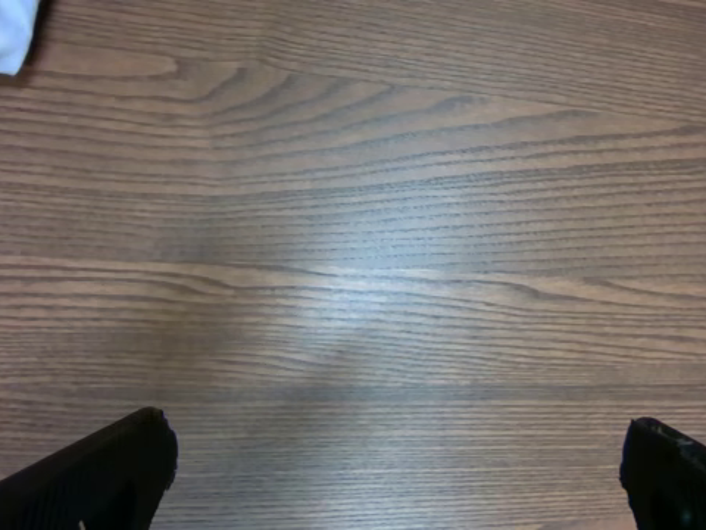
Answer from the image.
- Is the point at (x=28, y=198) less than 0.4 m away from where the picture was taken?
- yes
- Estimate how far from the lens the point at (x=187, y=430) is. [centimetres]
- Looks like 28.1 cm.
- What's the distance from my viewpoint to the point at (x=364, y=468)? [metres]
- Maybe 0.290 m.
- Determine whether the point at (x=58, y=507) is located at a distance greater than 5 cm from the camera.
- yes
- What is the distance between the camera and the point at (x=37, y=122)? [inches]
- Estimated at 11.1 in.
